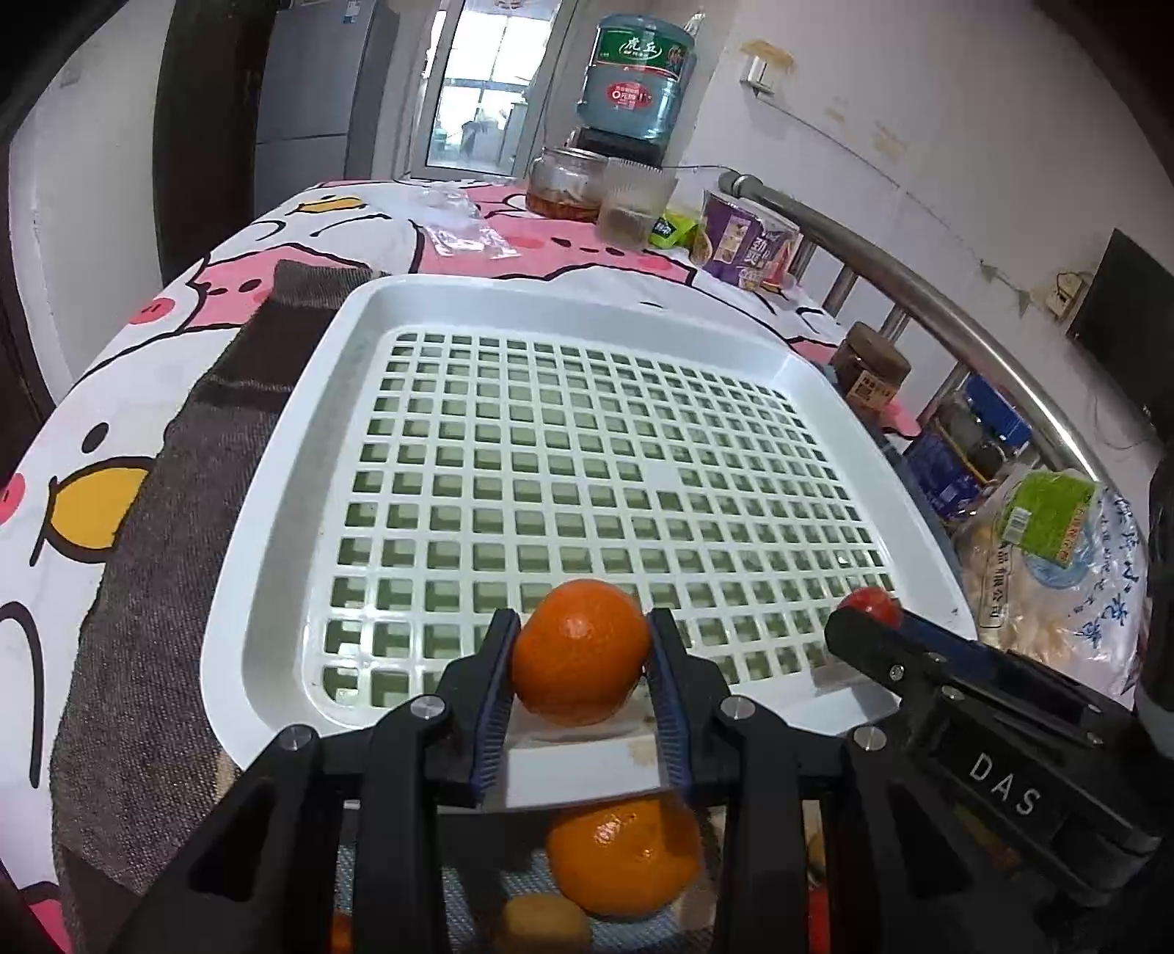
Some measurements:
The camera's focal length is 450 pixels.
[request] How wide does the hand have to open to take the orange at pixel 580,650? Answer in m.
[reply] Around 0.03 metres
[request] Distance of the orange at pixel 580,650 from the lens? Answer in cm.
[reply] Around 10 centimetres
